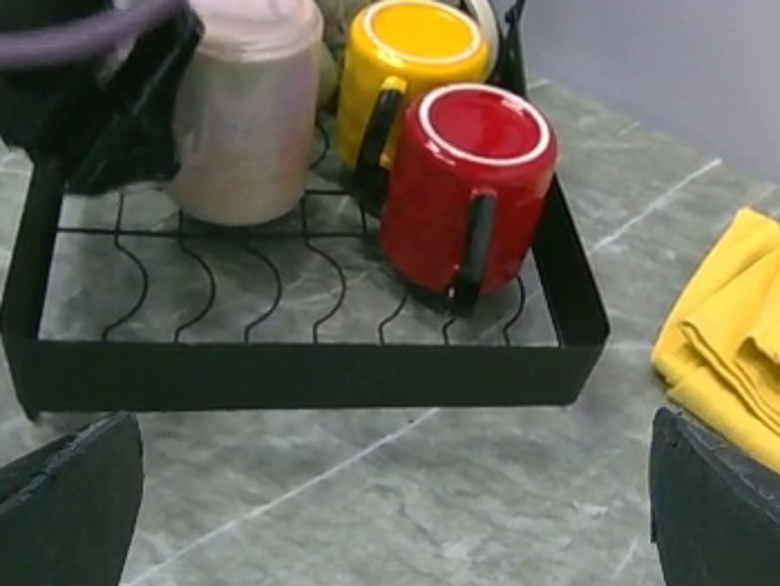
1. So in this frame, is the gripper off to the right or the left of the dish rack at (144, 309)?
Right
2. With the yellow mug as the reference, is the dish rack at (144, 309) down or up on screen?
Down
3. Seen from the wrist camera, is moving the dish rack at (144, 309) toward the yellow mug a move to the right or to the left?
Right
